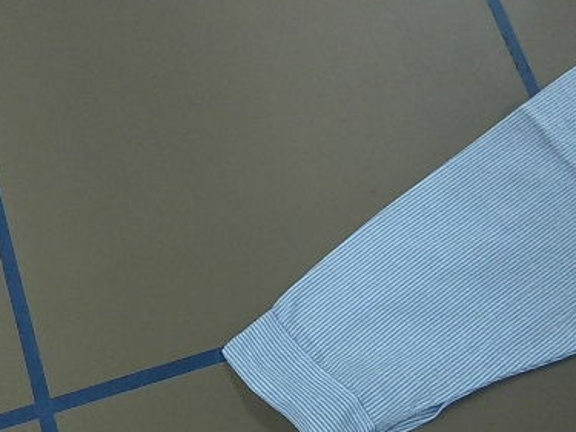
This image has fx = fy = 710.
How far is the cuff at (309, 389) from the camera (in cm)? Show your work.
True span: about 3.9 cm
Opposite edges: (285, 414), (326, 373)
Span in pixels = sqrt((326 - 285)^2 + (414 - 373)^2) = 58 px
Depth = focal length * true span / span in pixels = 710 * 3.9 / 58 = 47.7 cm
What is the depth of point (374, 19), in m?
0.543
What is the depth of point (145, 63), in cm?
52.7
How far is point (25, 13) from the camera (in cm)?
53.4
